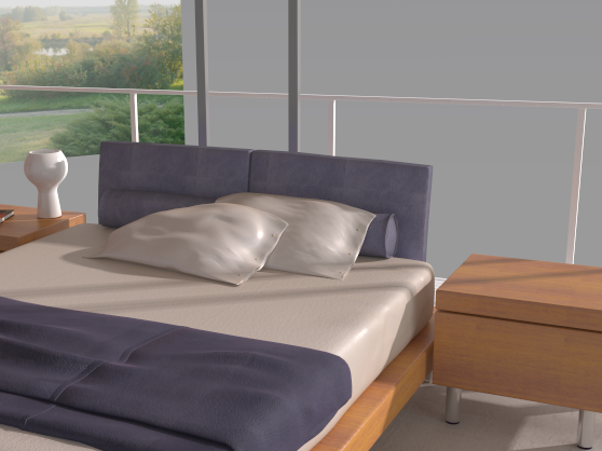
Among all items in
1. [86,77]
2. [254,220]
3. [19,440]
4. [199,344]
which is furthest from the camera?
[86,77]

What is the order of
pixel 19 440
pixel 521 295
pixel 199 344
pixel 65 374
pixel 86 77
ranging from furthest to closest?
pixel 86 77 → pixel 521 295 → pixel 199 344 → pixel 65 374 → pixel 19 440

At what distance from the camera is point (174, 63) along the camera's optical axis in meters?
24.6

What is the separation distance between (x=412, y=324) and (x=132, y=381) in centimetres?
141

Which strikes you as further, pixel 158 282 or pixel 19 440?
pixel 158 282

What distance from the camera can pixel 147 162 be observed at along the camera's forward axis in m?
4.65

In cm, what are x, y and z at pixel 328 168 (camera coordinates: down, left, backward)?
(-25, -12, -429)

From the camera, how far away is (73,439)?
240 cm

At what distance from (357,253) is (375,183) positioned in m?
0.39

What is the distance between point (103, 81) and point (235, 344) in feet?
71.2

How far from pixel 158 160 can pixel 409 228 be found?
1.29 m

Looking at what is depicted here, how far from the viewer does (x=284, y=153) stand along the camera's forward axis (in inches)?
172

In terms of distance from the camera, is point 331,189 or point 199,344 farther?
point 331,189

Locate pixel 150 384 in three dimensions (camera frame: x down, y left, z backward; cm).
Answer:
(45, 43, -269)

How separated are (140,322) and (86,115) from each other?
21349 mm

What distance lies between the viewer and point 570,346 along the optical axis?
3.54 m

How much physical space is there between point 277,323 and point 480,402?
1.18 meters

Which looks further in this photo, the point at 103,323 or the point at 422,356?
the point at 422,356

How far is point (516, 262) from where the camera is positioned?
4051 mm

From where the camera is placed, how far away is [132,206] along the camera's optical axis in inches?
176

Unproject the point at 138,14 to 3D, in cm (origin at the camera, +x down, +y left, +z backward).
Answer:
(-529, 407, -2388)

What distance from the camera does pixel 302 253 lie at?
3.91 m

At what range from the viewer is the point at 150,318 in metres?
3.33
